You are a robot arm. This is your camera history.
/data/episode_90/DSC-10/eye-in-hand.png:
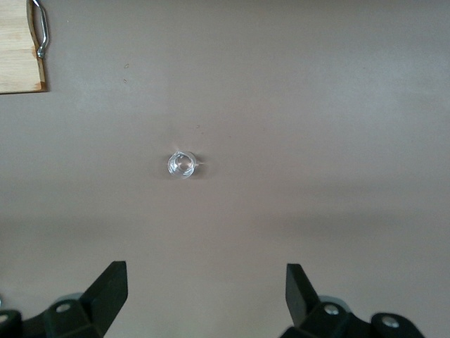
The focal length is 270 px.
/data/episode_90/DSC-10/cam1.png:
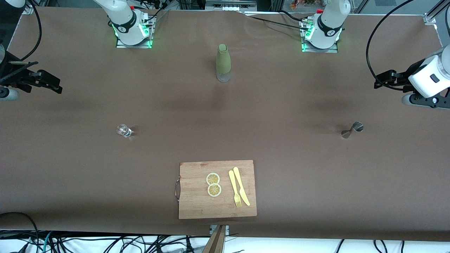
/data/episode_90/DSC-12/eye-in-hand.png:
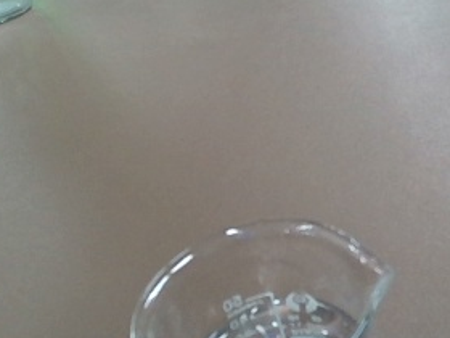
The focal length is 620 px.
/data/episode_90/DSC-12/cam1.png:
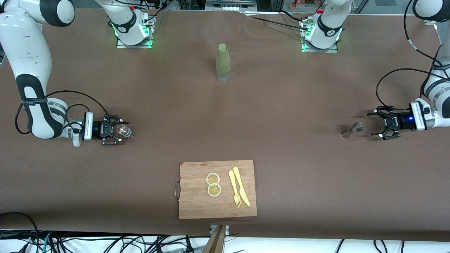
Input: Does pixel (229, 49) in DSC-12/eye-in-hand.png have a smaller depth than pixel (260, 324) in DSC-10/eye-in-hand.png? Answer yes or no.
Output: Yes
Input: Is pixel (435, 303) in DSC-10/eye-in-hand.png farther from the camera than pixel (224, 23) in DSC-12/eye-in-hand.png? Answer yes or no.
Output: Yes
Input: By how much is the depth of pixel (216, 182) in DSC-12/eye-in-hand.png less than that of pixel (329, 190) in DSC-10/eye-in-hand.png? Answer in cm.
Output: 29.7 cm
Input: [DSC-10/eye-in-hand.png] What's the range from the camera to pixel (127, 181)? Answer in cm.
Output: About 56.3 cm
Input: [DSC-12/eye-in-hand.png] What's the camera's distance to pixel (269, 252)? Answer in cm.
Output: About 14.6 cm
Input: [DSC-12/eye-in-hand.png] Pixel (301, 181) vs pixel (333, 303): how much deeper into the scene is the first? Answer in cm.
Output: About 11.3 cm
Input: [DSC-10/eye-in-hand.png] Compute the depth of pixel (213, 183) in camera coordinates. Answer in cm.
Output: About 56.4 cm
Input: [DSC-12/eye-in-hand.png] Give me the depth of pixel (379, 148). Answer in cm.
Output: About 26.1 cm
